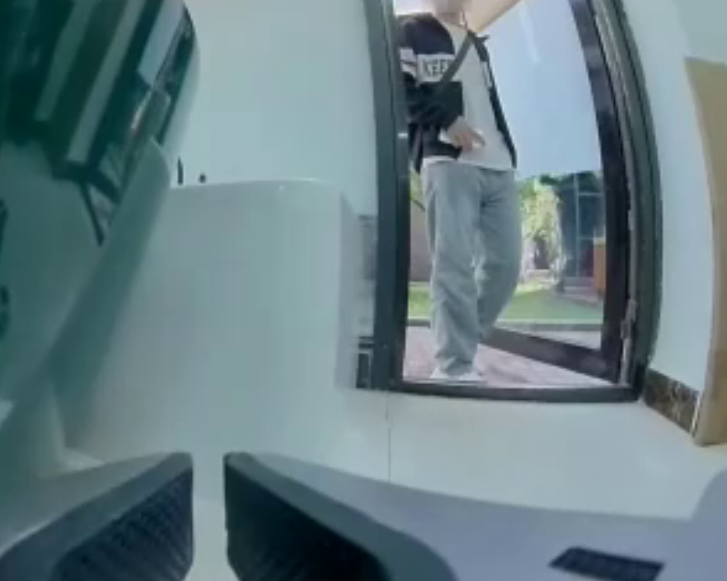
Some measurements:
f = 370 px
Guess how far the spot at pixel (x=327, y=3) is from the lens. 1.71 m
How far into the scene is the spot at pixel (x=386, y=369), counting from the camera? 1.79 m
Please report the distance between the lens and the spot at pixel (x=344, y=23). 1.71 m
Work out how far the spot at pixel (x=520, y=394) is from the camera's viewpoint. 1.67 m
What is the Euclidean distance between the spot at pixel (x=389, y=208) and the spot at pixel (x=386, y=369)? 0.73 m
What is the depth value of the spot at pixel (x=389, y=208)? 1.76 m
please estimate depth for the spot at pixel (x=394, y=30) 1.73 m
